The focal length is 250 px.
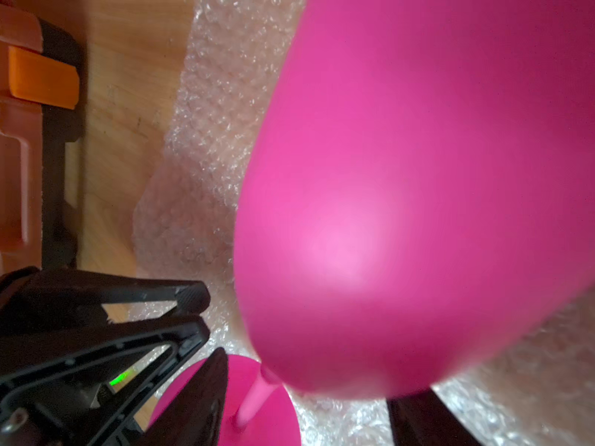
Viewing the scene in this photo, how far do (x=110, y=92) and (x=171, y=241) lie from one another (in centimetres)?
13.4

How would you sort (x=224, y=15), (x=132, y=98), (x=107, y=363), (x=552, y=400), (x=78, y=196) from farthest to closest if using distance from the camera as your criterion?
(x=78, y=196) > (x=132, y=98) > (x=224, y=15) > (x=107, y=363) > (x=552, y=400)

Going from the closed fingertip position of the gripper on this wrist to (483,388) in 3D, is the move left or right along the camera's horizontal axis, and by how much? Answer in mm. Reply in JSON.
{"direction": "right", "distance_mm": 73}

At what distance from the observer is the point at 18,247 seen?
23.3cm

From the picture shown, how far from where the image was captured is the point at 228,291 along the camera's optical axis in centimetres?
17.2

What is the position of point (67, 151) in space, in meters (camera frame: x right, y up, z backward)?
(-0.237, 0.069, -0.268)

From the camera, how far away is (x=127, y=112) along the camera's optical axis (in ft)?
0.687

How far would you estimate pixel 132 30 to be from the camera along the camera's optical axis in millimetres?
194

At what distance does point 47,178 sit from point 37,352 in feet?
0.755

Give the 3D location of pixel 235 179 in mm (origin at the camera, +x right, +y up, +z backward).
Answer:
(-38, 25, -158)

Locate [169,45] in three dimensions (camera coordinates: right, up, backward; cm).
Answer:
(-8.8, 11.4, -17.6)

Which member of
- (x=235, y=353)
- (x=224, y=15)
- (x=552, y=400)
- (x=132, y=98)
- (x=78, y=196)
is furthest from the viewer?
(x=78, y=196)

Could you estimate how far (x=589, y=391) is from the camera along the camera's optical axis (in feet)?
0.278

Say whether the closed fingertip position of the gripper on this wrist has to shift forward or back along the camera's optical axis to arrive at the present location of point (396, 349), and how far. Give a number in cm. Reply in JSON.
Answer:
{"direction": "back", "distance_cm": 2.6}

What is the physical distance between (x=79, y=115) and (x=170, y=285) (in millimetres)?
217

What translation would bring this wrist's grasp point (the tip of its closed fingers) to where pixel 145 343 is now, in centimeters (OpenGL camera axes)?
(-7.6, -0.3, -2.5)

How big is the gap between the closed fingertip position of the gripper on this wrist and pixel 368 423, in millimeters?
67

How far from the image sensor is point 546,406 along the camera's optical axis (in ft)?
0.299

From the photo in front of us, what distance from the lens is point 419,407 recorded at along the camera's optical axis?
0.222 feet

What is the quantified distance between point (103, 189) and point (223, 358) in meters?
0.226

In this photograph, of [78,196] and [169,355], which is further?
[78,196]

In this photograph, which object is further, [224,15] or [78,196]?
[78,196]

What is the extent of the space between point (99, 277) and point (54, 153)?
7.86 inches

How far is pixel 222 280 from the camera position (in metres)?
0.173

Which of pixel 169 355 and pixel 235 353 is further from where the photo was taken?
pixel 235 353

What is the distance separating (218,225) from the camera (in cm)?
16.9

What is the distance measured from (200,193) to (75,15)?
0.215 meters
